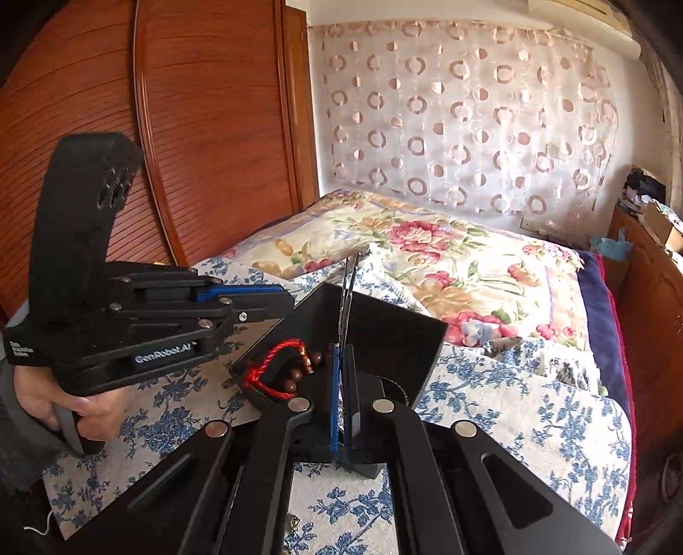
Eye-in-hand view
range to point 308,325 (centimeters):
25
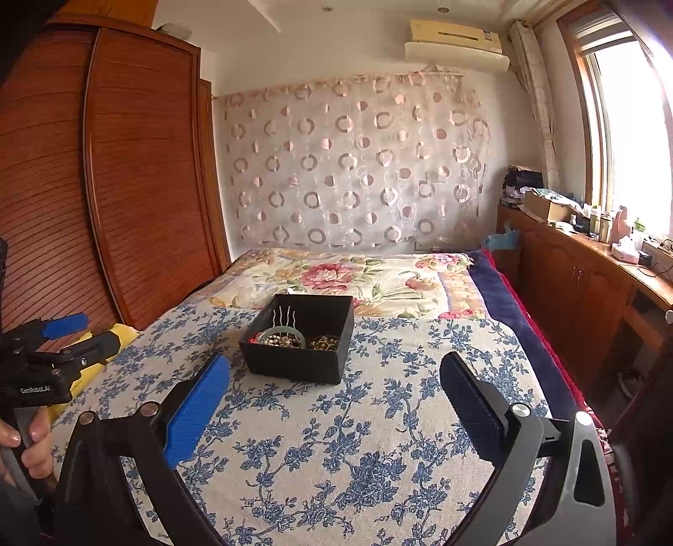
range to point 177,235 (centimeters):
109
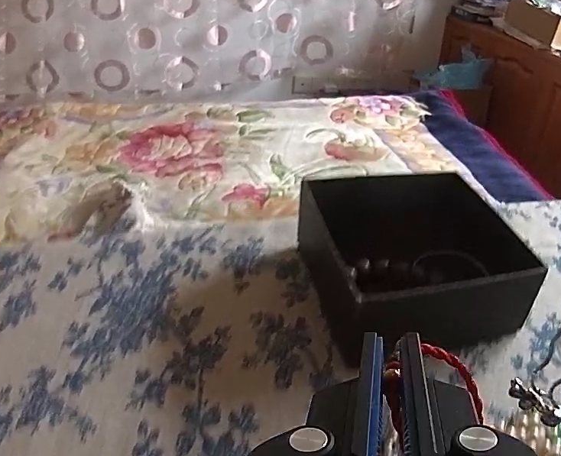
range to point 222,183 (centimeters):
102
